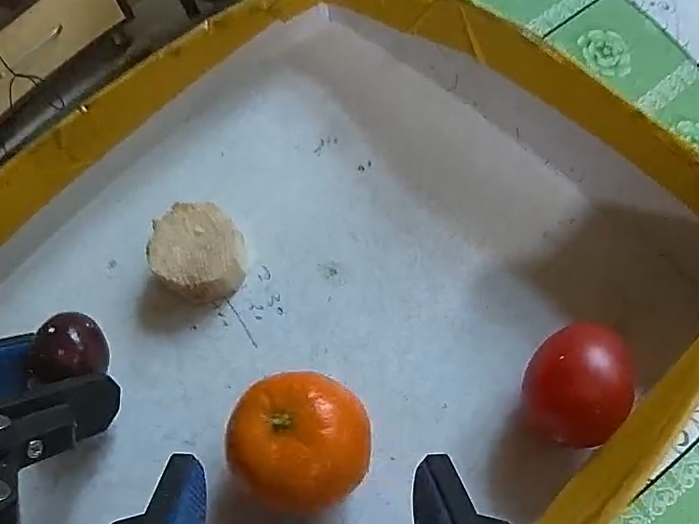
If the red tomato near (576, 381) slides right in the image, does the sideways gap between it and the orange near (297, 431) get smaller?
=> no
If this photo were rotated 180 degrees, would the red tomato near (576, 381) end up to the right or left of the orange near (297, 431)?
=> left
